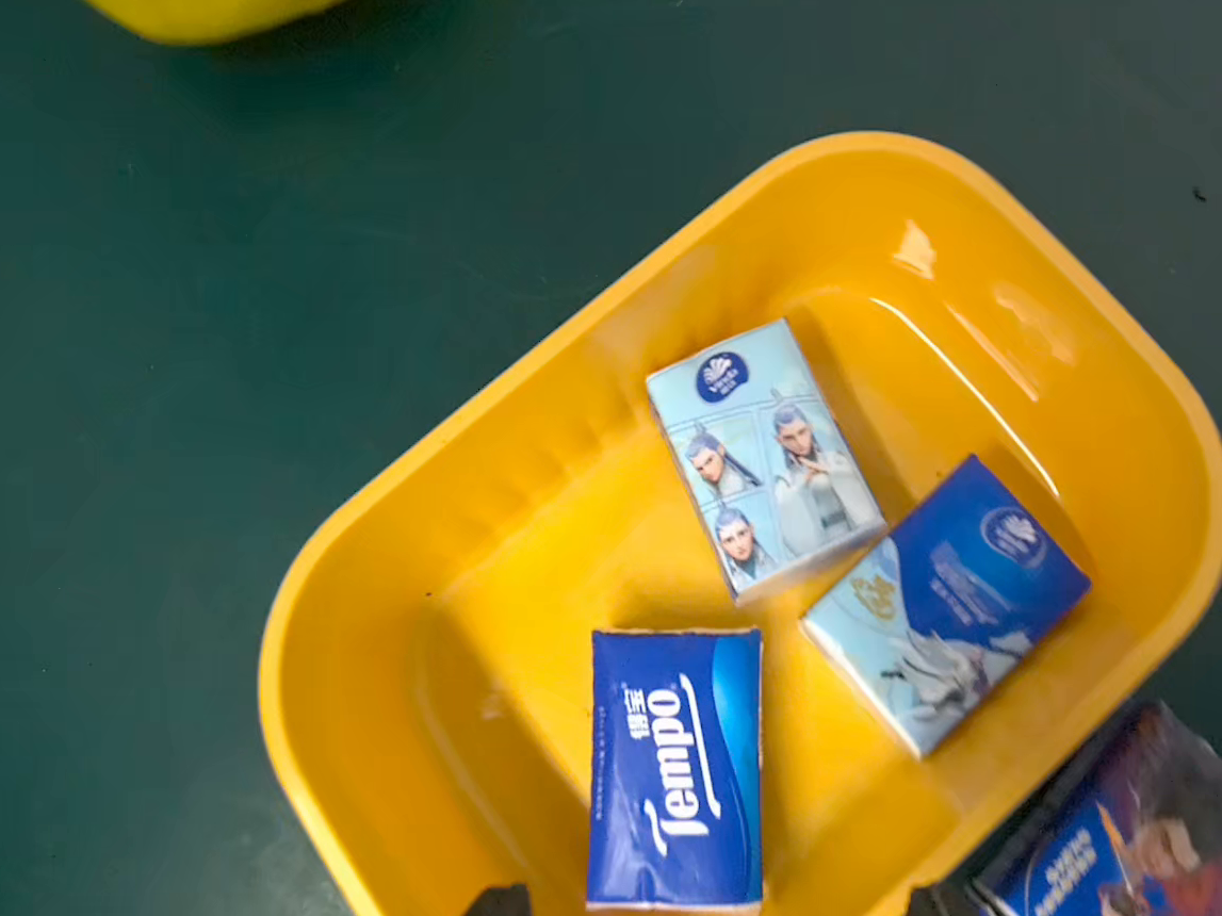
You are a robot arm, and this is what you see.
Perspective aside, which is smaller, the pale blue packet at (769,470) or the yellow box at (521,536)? pale blue packet
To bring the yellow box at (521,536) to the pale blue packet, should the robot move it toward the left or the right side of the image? right
